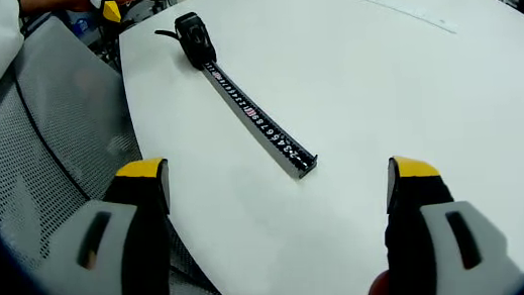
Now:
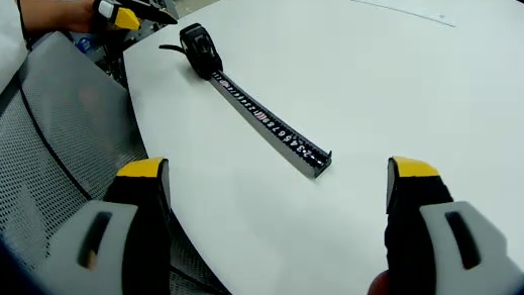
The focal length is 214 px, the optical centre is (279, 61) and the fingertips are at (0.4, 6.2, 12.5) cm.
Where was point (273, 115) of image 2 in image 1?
[262, 112]
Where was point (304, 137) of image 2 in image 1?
[291, 138]
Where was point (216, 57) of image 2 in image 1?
[210, 47]
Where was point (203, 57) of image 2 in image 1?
[197, 47]
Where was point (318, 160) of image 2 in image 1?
[303, 161]
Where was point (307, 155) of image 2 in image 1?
[293, 155]
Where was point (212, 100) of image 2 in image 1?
[204, 91]
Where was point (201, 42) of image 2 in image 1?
[195, 33]
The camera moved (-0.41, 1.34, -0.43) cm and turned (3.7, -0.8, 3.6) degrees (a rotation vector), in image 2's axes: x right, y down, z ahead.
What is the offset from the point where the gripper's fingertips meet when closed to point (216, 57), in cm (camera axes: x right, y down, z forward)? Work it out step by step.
In image 1: (210, 47)
Lens distortion: small
Without the rotation = (210, 47) rotated by (-3.7, 0.8, -3.6) degrees = (213, 65)
Parallax in y = 65 - 57 = 8 px, too small to triangulate
Depth ~ 35.3 cm
Right of the camera ~ -10.6 cm
Down from the camera ~ -0.7 cm
From the fingertips = (right, down, depth) - fingertips = (-10.6, -0.7, 35.3) - (0.4, 6.2, 12.5) = (-11.0, -6.9, 22.8) cm
Between the fingers? no
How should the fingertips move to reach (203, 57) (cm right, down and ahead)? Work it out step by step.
In image 1: (197, 47)
Lens distortion: small
Without the rotation = (197, 47) rotated by (-3.7, 0.8, -3.6) degrees = (200, 66)
Parallax in y = 66 - 57 = 9 px, too small to triangulate
Depth ~ 34.0 cm
Right of the camera ~ -12.6 cm
Down from the camera ~ -0.7 cm
From the fingertips = (right, down, depth) - fingertips = (-12.6, -0.7, 34.0) - (0.4, 6.2, 12.5) = (-13.0, -6.9, 21.5) cm
Between the fingers? no
